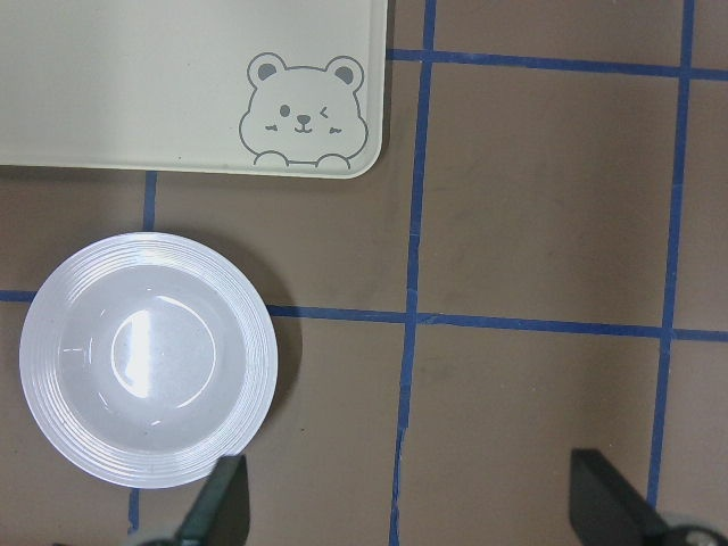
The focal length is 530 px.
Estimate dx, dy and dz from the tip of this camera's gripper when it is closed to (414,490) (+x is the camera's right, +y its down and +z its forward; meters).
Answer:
(0.033, 0.145, 0.333)

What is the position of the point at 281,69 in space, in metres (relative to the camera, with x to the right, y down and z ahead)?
(-0.077, -0.183, 0.478)

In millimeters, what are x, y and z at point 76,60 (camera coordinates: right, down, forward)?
(-262, -192, 476)

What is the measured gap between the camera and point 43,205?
0.482 m

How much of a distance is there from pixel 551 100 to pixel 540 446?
31.9 cm

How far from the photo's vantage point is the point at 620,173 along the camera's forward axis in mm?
485

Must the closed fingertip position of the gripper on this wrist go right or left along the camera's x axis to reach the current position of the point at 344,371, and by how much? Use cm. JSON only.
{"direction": "left", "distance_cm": 3.2}

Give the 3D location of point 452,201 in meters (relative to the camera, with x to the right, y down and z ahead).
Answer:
(0.079, -0.065, 0.485)

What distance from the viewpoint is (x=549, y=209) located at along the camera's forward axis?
48.6cm

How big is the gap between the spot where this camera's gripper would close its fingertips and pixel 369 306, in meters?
0.329

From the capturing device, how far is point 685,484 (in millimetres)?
494

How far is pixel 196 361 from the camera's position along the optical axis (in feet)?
1.580

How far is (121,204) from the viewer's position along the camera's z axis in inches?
19.01

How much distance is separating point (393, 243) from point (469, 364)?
0.132m

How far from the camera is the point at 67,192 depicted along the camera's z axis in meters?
0.482

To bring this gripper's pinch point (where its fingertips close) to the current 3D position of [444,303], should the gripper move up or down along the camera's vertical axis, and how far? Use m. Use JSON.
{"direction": "up", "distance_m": 0.030}

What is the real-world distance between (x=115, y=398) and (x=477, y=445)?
0.333m

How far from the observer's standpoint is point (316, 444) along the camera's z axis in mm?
491

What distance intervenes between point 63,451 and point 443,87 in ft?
1.528

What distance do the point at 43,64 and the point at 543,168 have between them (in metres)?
0.464

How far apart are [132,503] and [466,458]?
1.031ft

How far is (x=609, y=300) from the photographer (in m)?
0.489
